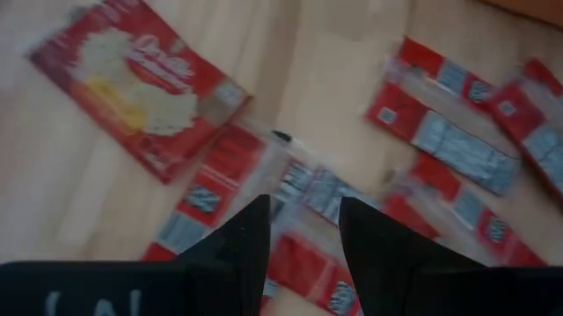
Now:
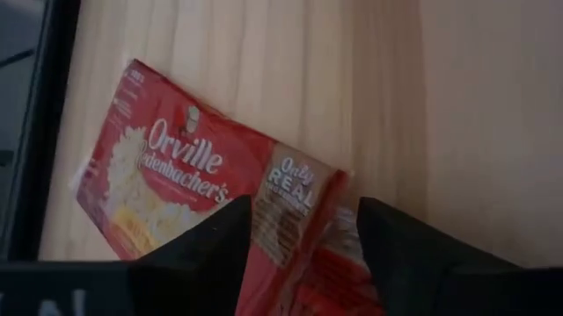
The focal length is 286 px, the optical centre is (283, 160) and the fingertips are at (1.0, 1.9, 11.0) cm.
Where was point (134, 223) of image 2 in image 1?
[108, 88]
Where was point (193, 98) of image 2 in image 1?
[177, 34]
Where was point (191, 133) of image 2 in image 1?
[174, 53]
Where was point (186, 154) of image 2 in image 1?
[167, 62]
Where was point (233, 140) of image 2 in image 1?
[203, 67]
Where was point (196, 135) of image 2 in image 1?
[178, 55]
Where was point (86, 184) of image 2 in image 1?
[49, 51]
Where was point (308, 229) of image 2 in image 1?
[232, 115]
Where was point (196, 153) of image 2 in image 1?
[176, 64]
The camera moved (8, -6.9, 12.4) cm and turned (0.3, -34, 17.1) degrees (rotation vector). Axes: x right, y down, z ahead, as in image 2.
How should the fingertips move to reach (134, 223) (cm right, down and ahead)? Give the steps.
In image 1: (108, 88)
Lens distortion: small
With the camera's turn undone = (108, 88) rotated by (-0.3, 34, -17.1) degrees = (283, 124)
Parallax in x = 283 - 134 = 149 px
Pixels from centre = 283 - 283 = 0 px
Depth = (focal length * move right - pixels from centre * move ahead) / parallax = (286 * 8 - 0 * 12.4) / 149 = (2288 - 0) / 149 = 2288 / 149 = 15.4 cm
Right of the camera = (x - centre x) * depth / focal length = (134 - 283) * 15.4 / 286 = -8.0 cm
Down from the camera = (y - centre y) * depth / focal length = (223 - 160) * 15.4 / 286 = 3.4 cm
From the fingertips = (right, down, depth) - fingertips = (-8.0, 3.4, 15.4) - (1.0, 1.9, 11.0) = (-9.0, 1.5, 4.4) cm
Between the fingers? no
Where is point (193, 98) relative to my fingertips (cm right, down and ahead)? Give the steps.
In image 1: (177, 34)
Lens distortion: small
With the camera's turn undone = (177, 34) rotated by (-0.3, 34, -17.1) degrees = (320, 54)
Parallax in x = 320 - 193 = 127 px
Pixels from centre = 320 - 283 = 37 px
Depth = (focal length * move right - pixels from centre * move ahead) / parallax = (286 * 8 - 37 * 12.4) / 127 = (2288 - 458.8) / 127 = 1829.2 / 127 = 14.4 cm
Right of the camera = (x - centre x) * depth / focal length = (193 - 283) * 14.4 / 286 = -4.5 cm
Down from the camera = (y - centre y) * depth / focal length = (98 - 160) * 14.4 / 286 = -3.1 cm
From the fingertips = (right, down, depth) - fingertips = (-4.5, -3.1, 14.4) - (1.0, 1.9, 11.0) = (-5.5, -5.0, 3.4) cm
Between the fingers? no
